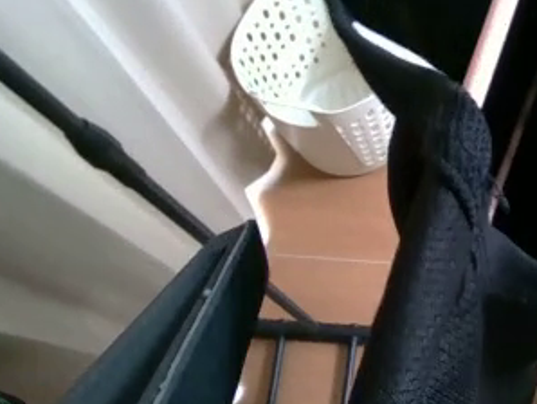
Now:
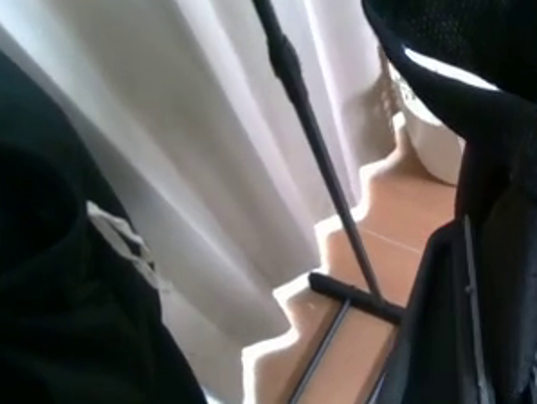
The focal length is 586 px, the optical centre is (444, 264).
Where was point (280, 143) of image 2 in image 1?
[142, 207]
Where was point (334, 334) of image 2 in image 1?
[280, 375]
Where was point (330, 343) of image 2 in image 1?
[279, 385]
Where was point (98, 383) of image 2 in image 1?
out of view
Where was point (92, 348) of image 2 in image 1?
out of view
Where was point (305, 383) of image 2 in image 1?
out of view
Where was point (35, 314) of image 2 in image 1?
out of view
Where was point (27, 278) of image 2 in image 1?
out of view
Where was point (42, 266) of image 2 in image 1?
out of view
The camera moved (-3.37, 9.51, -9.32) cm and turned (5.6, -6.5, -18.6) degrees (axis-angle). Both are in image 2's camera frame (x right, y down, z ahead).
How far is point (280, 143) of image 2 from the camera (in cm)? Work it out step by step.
In image 1: (142, 207)
Lens distortion: small
With the camera's turn undone = (142, 207) rotated by (-5.6, 6.5, 18.6) degrees = (246, 187)
Shift in y = 187 - 143 = 44 px
Pixels from centre = 187 - 264 = -77 px
Depth = (focal length × move down - pixels from centre × move ahead) / shift = (586 × 9.51 - (-77) × (-9.32)) / 44 = (5572.86 - 717.64) / 44 = 4855.22 / 44 = 110.3 cm
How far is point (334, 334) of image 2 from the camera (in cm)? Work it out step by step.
In image 1: (280, 375)
Lens distortion: small
With the camera's turn undone = (280, 375) rotated by (-5.6, 6.5, 18.6) degrees = (311, 383)
Shift in y = 383 - 334 = 49 px
Pixels from centre = 383 - 264 = 119 px
Depth = (focal length × move down - pixels from centre × move ahead) / shift = (586 × 9.51 - 119 × (-9.32)) / 49 = (5572.86 - (-1109.08)) / 49 = 6681.94 / 49 = 136.4 cm
